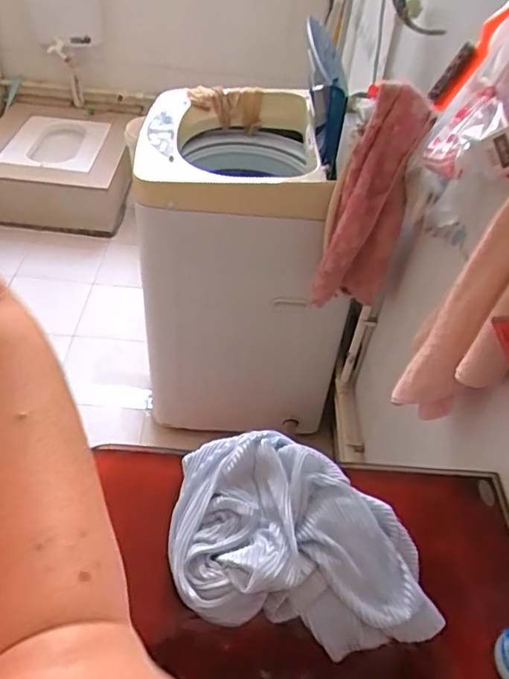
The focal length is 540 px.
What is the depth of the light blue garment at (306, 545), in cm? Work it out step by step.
Endpoints: (167, 545), (416, 546)
True span ≈ 26.5 cm
Apparent span = √((416 − 167)² + (546 − 545)²) = 249 px
Depth = focal length × true span / apparent span = 540 × 26.5 / 249 = 57.5 cm
